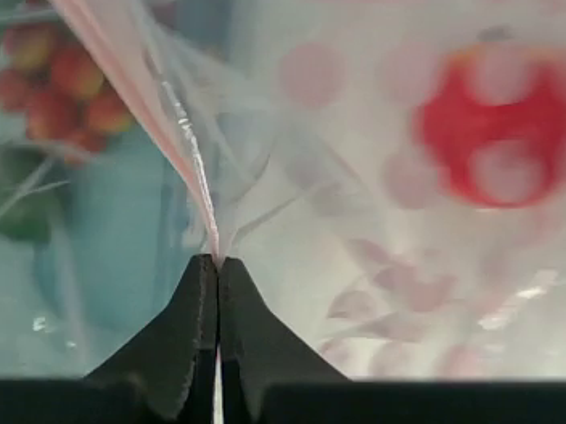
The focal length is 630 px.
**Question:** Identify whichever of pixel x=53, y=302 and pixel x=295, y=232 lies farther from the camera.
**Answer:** pixel x=53, y=302

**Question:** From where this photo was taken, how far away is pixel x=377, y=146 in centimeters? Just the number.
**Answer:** 38.1

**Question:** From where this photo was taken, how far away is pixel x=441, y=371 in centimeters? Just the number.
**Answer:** 37.4

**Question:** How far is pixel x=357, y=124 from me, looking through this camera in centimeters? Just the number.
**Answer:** 38.5

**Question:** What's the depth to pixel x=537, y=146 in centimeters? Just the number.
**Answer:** 34.5

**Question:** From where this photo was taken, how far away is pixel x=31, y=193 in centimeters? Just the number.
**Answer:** 50.6

